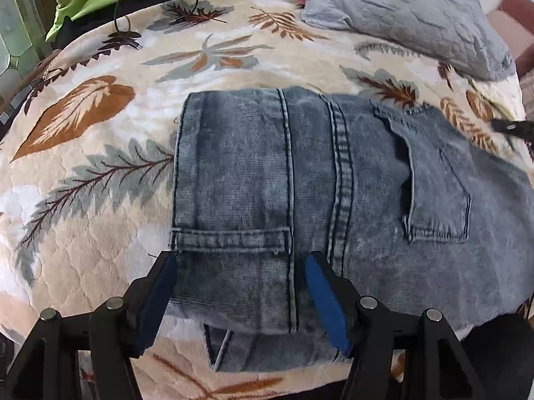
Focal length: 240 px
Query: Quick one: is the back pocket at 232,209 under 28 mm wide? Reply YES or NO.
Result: NO
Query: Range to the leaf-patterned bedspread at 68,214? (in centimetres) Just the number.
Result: 15.8
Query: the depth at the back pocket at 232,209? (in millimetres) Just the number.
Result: 131
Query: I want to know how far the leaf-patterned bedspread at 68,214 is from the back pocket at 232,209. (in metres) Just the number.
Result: 0.136
